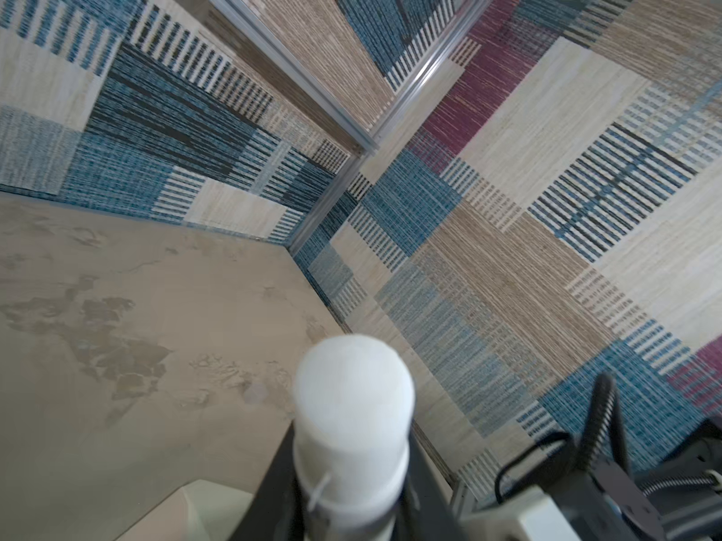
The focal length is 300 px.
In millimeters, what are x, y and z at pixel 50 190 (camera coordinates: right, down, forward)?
(-490, -119, 456)

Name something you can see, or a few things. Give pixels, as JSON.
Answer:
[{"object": "tube", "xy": [354, 422]}]

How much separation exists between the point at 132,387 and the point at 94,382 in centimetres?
3.7

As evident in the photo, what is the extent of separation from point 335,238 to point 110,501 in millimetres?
713

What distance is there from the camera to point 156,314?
43.8 centimetres

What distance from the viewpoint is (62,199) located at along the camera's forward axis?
47.4 centimetres

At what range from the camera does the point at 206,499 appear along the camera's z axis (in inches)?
12.90

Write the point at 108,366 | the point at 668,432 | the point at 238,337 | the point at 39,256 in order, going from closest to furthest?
1. the point at 108,366
2. the point at 39,256
3. the point at 238,337
4. the point at 668,432

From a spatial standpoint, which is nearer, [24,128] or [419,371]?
[24,128]

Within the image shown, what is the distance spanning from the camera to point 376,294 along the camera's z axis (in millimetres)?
839

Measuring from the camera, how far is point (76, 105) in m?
0.410

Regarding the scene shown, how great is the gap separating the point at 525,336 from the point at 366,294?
1.290 feet

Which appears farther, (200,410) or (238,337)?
(238,337)

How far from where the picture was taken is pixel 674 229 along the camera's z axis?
1.849ft

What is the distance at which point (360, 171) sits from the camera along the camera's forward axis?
2.872 feet

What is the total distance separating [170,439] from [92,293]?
8.31 inches

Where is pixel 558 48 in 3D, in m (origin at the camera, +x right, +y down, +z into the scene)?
(0.424, -0.448, 0.655)

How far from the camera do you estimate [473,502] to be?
26.95 inches
